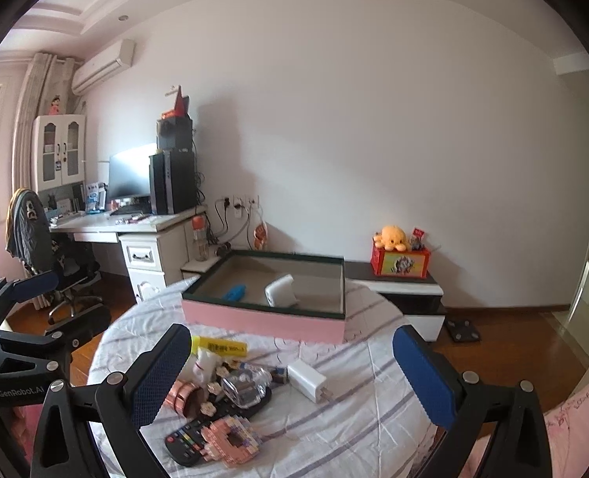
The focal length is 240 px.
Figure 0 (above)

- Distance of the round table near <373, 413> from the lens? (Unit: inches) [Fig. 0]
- Approx. 8.6 inches.
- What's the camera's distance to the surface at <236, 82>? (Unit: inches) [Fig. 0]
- Approx. 51.5 inches.
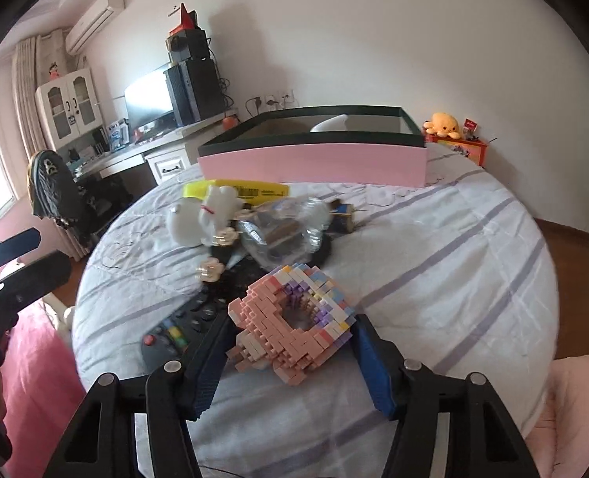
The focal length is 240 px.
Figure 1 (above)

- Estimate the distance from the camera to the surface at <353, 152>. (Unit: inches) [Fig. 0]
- Approx. 52.8 inches.
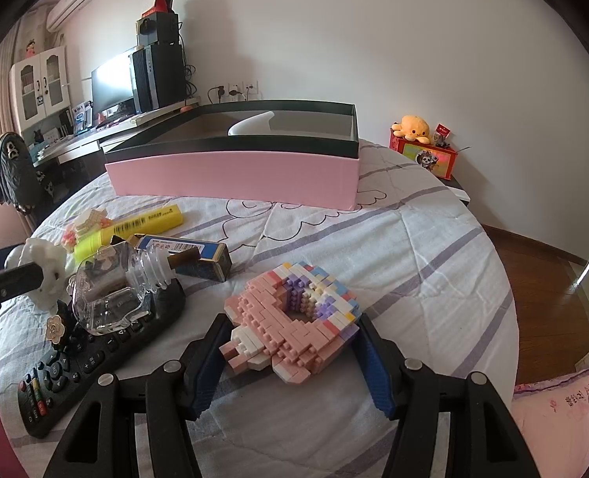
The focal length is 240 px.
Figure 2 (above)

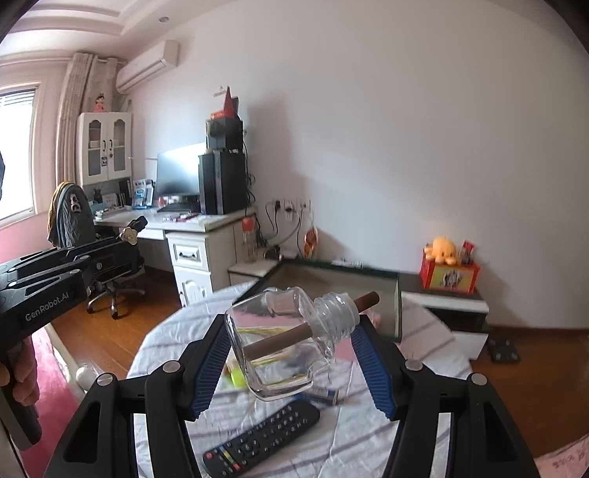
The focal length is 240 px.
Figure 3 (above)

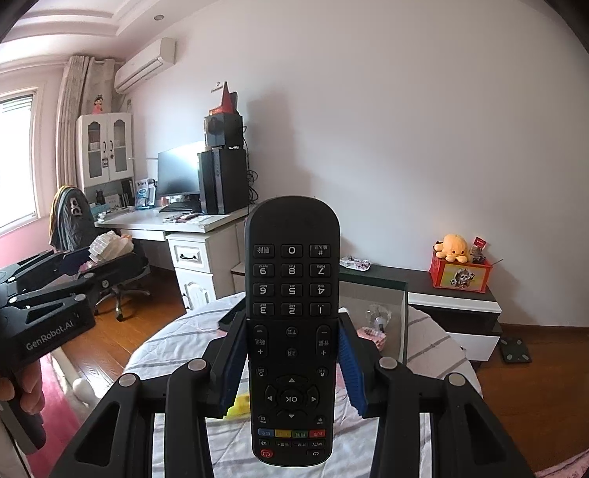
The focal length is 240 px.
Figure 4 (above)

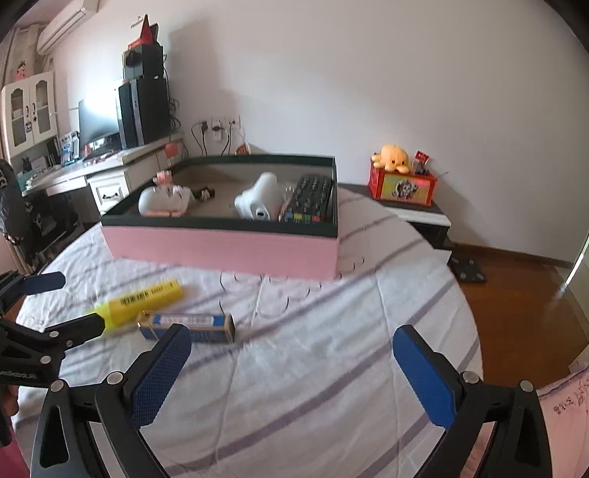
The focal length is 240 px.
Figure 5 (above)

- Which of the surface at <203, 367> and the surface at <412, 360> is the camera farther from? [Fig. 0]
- The surface at <203, 367>.
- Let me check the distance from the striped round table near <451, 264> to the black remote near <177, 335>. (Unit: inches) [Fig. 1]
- Approx. 7.0 inches.
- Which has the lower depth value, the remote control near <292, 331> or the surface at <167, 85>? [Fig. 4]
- The remote control near <292, 331>.
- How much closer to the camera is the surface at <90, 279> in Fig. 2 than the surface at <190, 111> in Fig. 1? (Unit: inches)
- 38.6 inches.
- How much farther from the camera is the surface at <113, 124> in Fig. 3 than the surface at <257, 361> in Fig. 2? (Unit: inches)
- 61.9 inches.
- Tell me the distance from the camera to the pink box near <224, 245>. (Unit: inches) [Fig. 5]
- Approx. 8.4 inches.
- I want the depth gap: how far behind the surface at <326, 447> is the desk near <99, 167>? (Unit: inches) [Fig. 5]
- Approx. 28.7 inches.
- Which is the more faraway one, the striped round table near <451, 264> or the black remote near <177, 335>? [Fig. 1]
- The striped round table.
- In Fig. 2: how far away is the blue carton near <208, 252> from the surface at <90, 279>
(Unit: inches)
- Approx. 2.8 inches.
